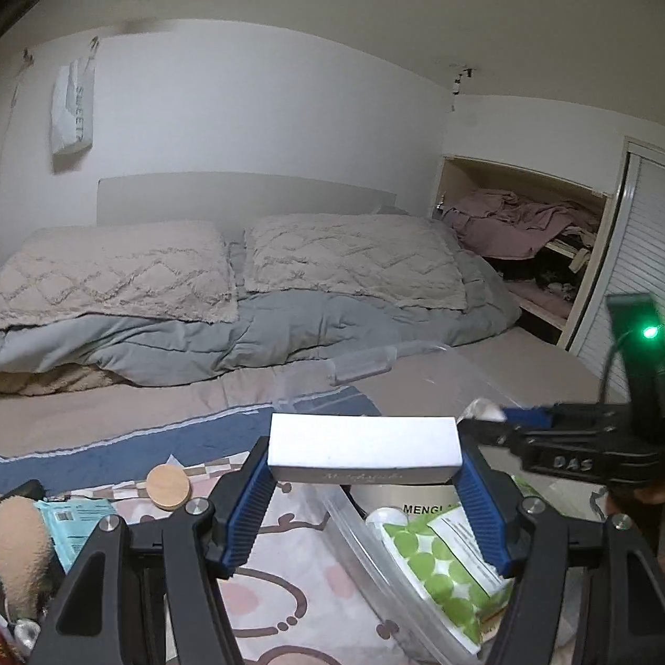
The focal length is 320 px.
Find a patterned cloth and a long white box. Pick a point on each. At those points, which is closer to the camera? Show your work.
Patterned cloth: pixel (287, 577), depth ≈ 31.9 cm
Long white box: pixel (362, 446), depth ≈ 10.3 cm
Comparison: 10.3 < 31.9
Closer: long white box
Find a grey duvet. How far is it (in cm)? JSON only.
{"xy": [259, 325], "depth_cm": 67.5}
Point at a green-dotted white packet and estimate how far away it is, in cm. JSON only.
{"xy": [438, 566], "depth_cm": 20.5}
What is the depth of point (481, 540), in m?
0.075
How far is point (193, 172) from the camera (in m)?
0.779
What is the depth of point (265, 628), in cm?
25.2
